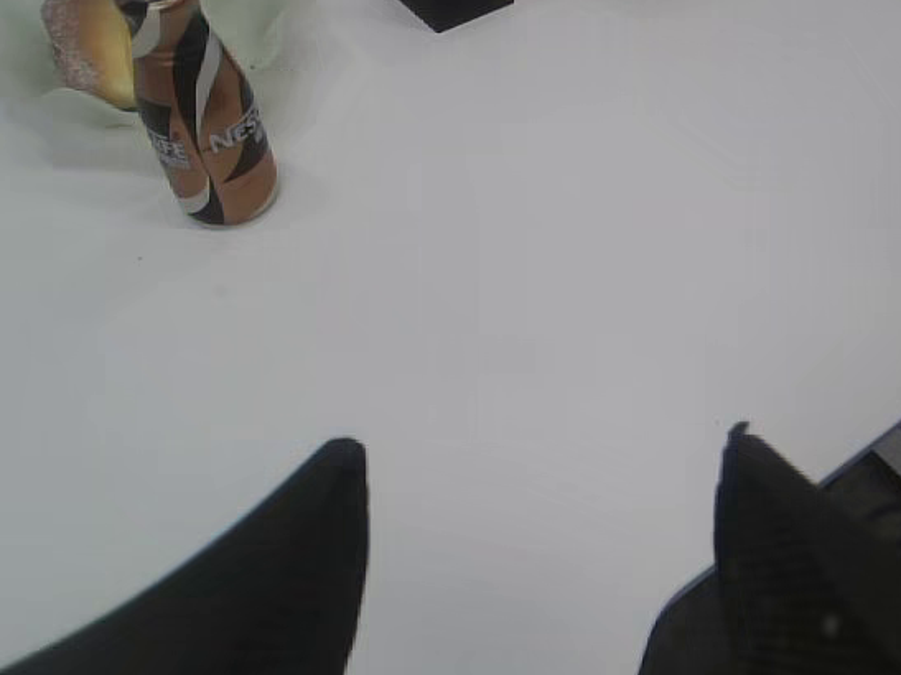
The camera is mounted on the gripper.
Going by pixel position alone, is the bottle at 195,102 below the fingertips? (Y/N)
N
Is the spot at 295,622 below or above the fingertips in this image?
below
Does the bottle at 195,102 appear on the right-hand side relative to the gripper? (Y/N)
N
